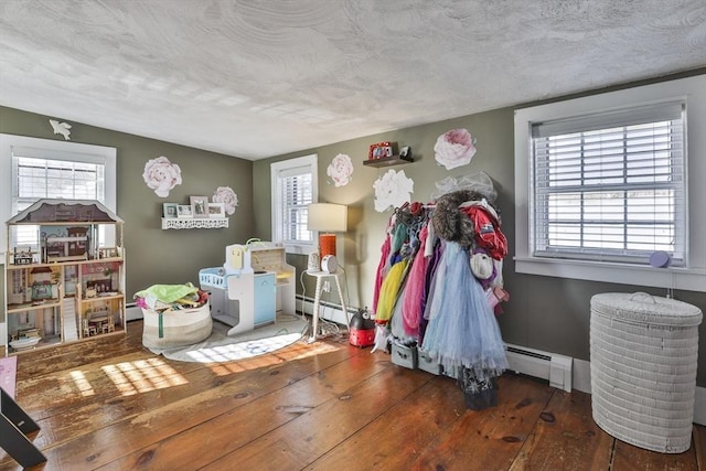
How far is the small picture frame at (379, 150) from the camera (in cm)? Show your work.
Endpoints: (368, 154), (393, 149)
Real size: about 24.5 cm
Apparent size = sqrt((393 - 368)^2 + (154 - 149)^2) = 25 px
Focal length: about 350 px
Depth = focal length * real size / apparent size = 350 * 24.5 / 25 = 343.0 cm
